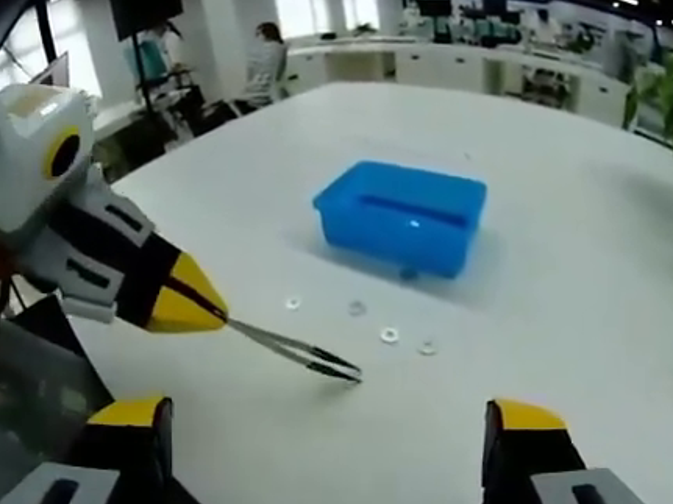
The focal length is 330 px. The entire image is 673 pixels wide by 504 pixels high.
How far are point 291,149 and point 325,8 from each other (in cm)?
597.4

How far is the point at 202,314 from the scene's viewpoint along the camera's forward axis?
17.7cm

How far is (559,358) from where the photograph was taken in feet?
0.73

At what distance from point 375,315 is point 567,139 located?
2.135 ft

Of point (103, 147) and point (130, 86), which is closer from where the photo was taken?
point (103, 147)

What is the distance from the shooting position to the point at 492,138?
1.956ft

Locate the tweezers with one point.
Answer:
[289, 348]

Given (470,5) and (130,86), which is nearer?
(130,86)

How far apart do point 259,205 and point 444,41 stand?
5799mm

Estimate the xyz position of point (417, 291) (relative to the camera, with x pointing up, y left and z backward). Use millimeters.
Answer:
(-37, -77, -307)

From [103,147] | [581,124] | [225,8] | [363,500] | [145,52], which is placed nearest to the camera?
[363,500]

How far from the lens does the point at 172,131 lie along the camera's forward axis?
7.085 feet

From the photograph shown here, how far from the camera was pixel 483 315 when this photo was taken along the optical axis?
27.3 centimetres

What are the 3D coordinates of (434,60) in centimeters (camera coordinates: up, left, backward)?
(160.2, -83.9, -234.5)

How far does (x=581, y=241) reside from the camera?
0.33 m

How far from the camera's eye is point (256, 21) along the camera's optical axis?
3.57m

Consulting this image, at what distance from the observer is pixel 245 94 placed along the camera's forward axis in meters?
2.17

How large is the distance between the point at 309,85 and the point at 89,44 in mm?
3256
